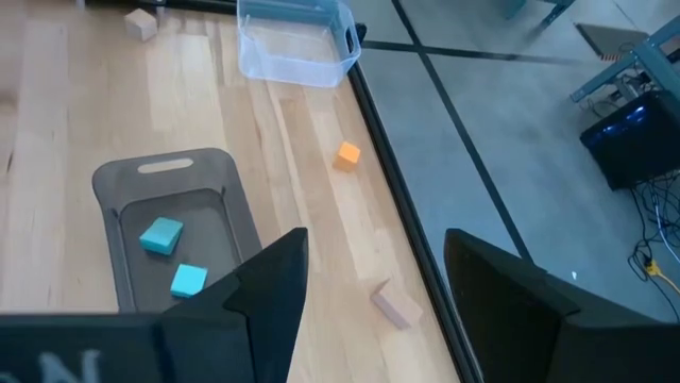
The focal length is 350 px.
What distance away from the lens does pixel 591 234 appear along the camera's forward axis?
6.840 ft

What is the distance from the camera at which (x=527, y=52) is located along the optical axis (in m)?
2.81

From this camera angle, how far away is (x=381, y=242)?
1.694 ft

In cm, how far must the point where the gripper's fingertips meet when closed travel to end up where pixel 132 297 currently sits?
36.7

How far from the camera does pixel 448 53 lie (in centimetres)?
239.4

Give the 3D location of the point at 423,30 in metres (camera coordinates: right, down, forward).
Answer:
(0.589, -1.122, 2.413)

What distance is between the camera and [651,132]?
219.8cm

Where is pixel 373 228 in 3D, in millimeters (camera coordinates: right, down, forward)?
(51, 58, 522)

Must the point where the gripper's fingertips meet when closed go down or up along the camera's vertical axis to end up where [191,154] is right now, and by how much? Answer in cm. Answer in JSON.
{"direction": "up", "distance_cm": 5.8}

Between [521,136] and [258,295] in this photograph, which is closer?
[258,295]

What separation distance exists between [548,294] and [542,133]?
272.2cm

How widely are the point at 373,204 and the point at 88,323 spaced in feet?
1.68

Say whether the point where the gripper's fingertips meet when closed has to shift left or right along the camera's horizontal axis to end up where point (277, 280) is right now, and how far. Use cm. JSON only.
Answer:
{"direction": "left", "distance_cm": 2.4}

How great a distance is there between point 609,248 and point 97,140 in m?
2.61

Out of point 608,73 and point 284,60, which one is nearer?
point 284,60

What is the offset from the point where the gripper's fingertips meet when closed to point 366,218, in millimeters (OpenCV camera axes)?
(29, 26, 416)

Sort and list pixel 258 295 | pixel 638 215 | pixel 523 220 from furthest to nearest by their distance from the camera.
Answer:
pixel 638 215
pixel 523 220
pixel 258 295

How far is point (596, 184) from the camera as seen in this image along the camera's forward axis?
2.35m

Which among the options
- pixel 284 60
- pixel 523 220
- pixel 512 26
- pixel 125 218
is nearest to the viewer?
pixel 125 218

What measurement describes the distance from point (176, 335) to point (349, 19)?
66.4 centimetres

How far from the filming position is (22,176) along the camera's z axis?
0.39m

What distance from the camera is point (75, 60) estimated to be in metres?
0.47

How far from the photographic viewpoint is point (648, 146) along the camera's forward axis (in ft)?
7.29

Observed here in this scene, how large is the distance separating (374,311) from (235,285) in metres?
0.42

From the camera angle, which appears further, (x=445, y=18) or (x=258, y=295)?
(x=445, y=18)

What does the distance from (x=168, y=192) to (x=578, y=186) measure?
2.56 m

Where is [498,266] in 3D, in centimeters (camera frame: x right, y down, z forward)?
(3.6, 1.7, 7.7)
